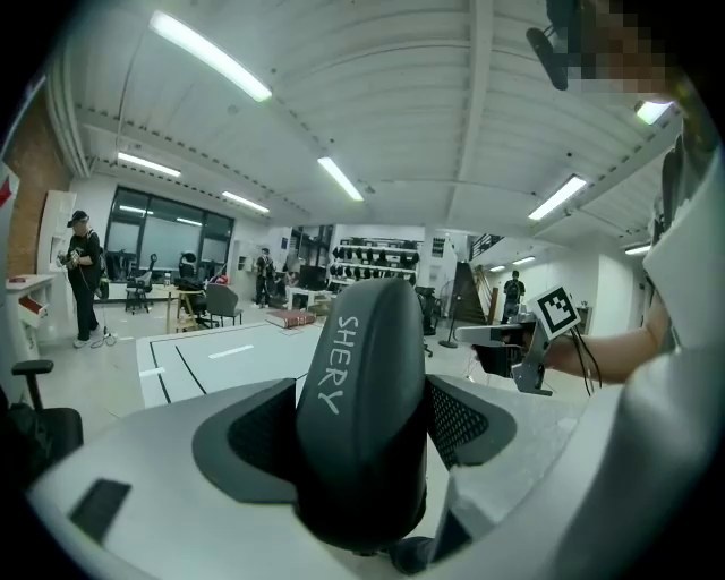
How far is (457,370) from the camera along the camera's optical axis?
217.2 centimetres

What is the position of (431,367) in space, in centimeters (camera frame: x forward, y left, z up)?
(226.8, -100.6, -111.8)

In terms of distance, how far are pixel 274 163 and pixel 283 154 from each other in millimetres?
360

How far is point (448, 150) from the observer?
5.543ft

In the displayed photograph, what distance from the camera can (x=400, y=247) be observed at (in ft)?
11.503

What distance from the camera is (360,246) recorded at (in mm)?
3737

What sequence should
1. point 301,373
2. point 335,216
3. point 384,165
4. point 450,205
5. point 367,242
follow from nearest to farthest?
point 301,373
point 384,165
point 450,205
point 367,242
point 335,216

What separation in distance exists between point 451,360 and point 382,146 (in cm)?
340.7

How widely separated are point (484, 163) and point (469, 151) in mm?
520

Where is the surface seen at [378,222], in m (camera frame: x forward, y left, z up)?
(4.119, -0.430, 1.727)

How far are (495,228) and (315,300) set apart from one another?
4.308 m

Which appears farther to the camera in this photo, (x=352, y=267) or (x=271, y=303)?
(x=271, y=303)

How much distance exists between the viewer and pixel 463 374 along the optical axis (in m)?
2.047

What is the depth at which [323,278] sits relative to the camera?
135.56 inches

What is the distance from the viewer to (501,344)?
0.202m

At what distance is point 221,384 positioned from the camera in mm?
291

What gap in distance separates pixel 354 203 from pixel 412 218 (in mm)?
1436

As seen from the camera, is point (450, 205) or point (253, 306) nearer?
point (450, 205)

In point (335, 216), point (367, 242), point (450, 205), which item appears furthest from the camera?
point (335, 216)

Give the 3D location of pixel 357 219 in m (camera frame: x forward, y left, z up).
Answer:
(4.287, 0.117, 1.890)

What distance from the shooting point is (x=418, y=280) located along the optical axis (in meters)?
3.812

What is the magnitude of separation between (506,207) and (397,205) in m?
2.302

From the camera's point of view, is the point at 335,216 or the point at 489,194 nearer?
the point at 489,194
